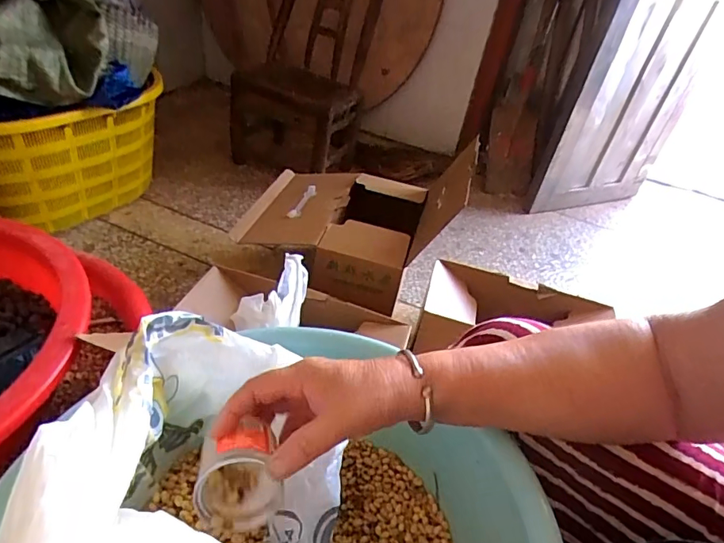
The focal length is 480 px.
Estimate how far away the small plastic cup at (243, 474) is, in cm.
33.4
